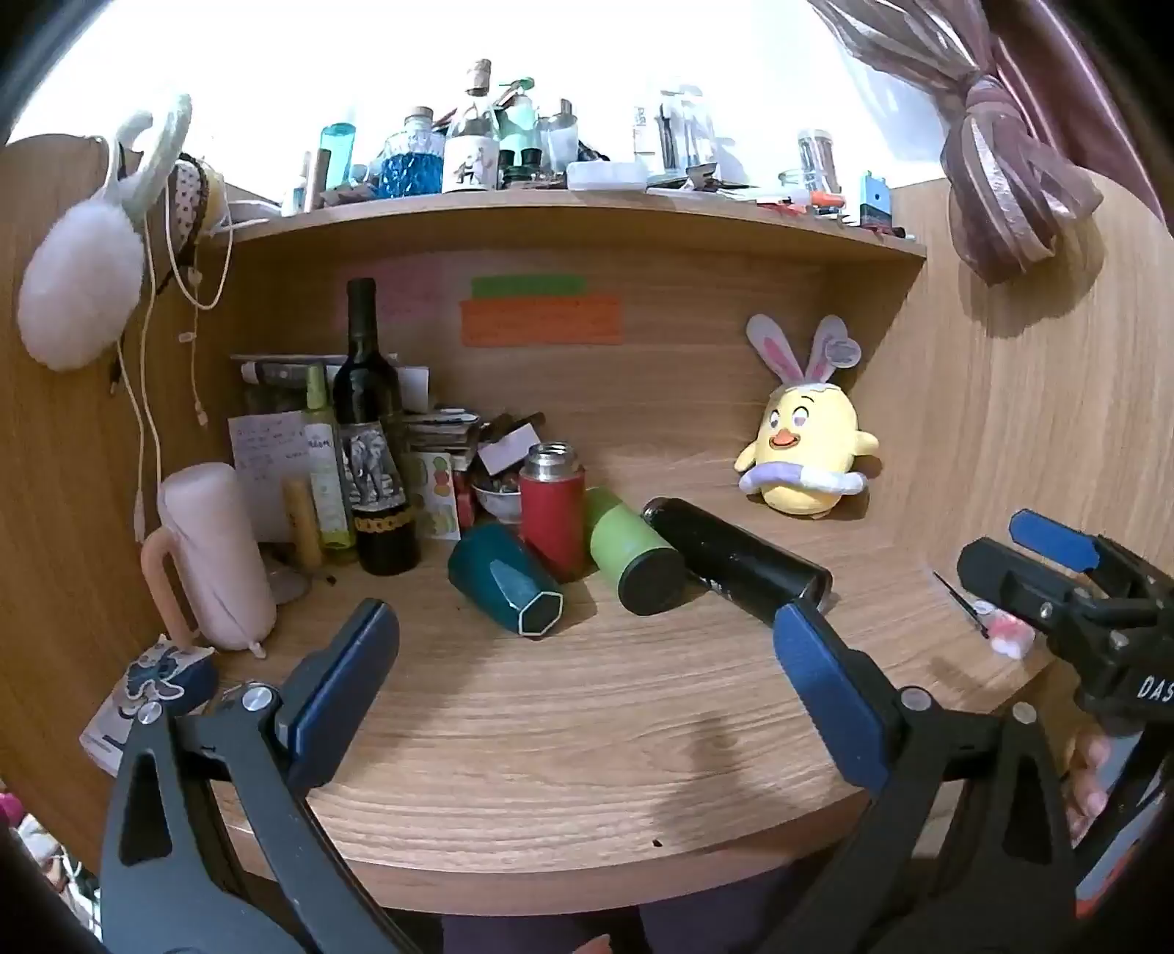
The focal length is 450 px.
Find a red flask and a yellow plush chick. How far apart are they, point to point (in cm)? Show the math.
Red flask: at (552, 481), depth: about 39.4 cm
Yellow plush chick: at (805, 448), depth: about 50.9 cm
Gap across the image: about 30.2 cm
Depth gap = 50.9 - 39.4 = 11.5 cm
Distance = sqrt(gap across the image^2 + depth gap^2) = sqrt(30.2^2 + 11.5^2) = 32.3 cm
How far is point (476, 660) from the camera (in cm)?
32.0
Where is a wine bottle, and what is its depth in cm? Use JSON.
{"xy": [368, 409], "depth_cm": 37.7}
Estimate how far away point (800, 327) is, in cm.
60.1
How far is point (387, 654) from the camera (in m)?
0.095
